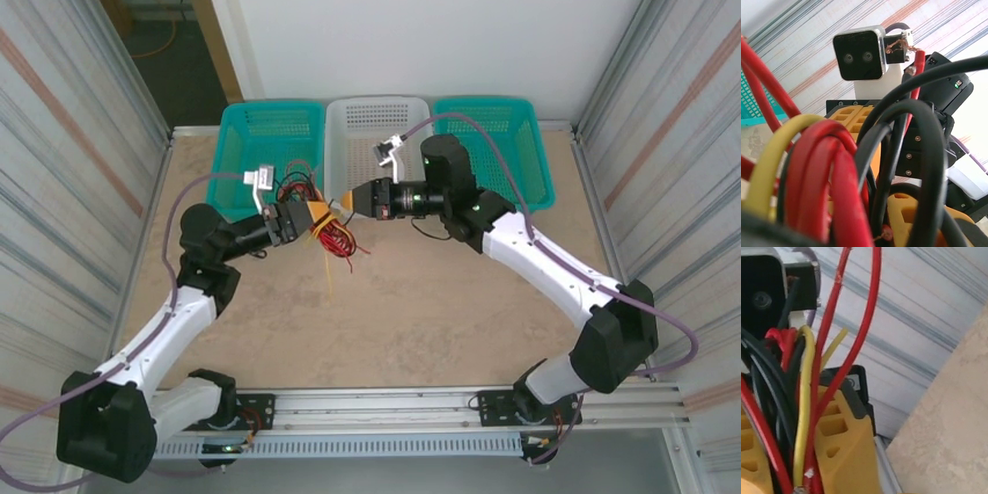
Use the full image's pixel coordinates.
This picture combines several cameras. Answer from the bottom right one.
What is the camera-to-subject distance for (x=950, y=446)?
55.2 cm

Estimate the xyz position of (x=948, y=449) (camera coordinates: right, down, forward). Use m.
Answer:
(0.136, 0.127, 0.554)

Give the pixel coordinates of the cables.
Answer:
(801,395)

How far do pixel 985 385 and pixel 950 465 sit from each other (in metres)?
0.138

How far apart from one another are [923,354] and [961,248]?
0.216 meters

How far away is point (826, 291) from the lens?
63.4cm

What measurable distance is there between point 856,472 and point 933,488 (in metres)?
0.461

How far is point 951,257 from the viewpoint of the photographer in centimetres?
65.5

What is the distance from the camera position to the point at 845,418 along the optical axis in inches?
5.48

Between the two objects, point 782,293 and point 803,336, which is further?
point 782,293

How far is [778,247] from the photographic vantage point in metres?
0.592

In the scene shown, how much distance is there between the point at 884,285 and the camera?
2.137 ft

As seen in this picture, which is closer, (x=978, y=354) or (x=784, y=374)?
(x=784, y=374)

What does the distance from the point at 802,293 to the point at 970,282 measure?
1.887 feet

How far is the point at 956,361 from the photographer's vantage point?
0.635 metres

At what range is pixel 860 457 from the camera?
128 millimetres

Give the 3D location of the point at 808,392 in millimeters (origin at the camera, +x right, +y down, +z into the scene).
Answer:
(-18, 7, 115)

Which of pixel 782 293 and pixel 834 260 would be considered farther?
pixel 834 260
